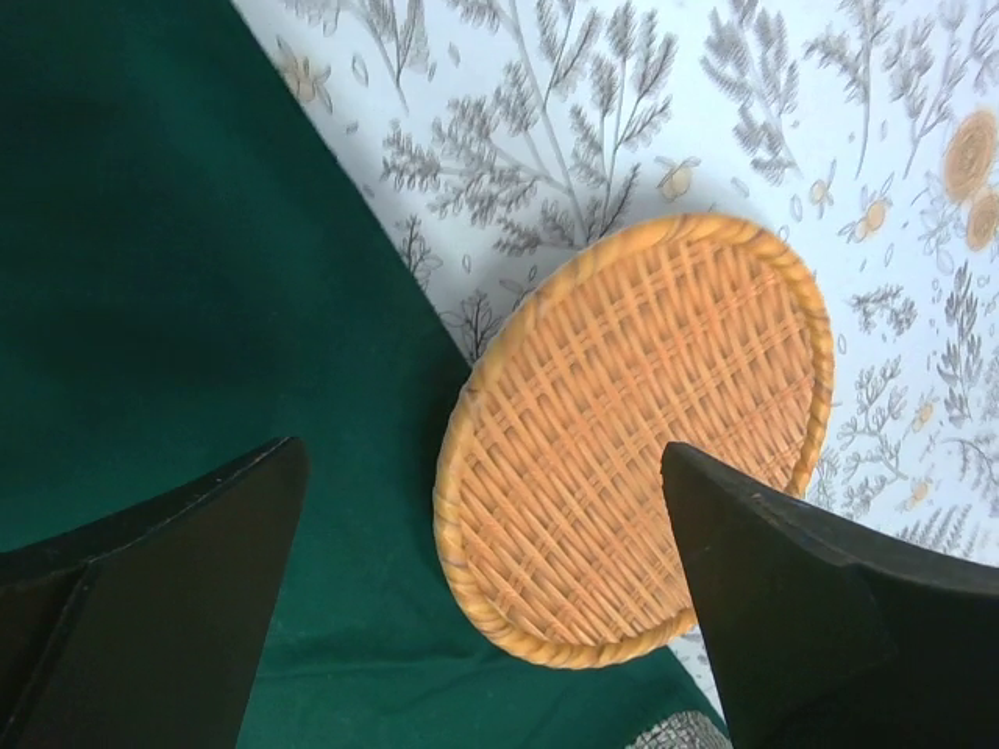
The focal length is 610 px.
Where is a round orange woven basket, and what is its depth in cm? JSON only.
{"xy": [681, 331], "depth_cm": 21.9}
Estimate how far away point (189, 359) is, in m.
0.161
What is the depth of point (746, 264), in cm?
21.4
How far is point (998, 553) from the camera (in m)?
0.448
